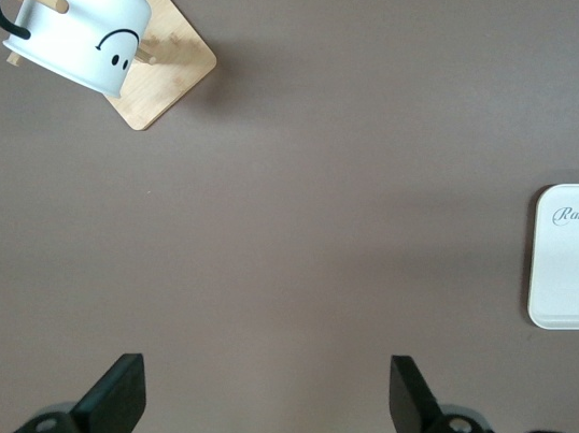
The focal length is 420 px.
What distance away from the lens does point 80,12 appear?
0.32 metres

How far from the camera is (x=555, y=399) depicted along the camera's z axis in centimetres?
65.0

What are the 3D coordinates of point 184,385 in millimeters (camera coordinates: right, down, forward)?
(-172, 278, 681)

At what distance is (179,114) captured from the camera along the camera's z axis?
611 mm

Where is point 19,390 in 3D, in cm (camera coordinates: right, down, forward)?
(-45.5, 29.4, 69.9)

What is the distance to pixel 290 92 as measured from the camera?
598mm

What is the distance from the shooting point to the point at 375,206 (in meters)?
0.62

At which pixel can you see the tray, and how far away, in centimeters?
[167, 71], 59.3 centimeters

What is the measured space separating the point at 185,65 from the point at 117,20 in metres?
0.26

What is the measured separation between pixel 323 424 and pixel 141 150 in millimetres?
524

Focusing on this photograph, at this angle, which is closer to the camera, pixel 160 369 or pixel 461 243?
pixel 461 243

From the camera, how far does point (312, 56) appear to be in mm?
588

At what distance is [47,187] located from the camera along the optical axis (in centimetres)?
64.0

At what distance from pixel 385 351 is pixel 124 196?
0.47m

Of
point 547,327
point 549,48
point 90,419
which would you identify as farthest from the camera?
point 547,327

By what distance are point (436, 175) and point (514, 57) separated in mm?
192

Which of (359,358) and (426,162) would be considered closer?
(426,162)

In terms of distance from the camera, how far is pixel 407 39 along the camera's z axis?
1.893 ft
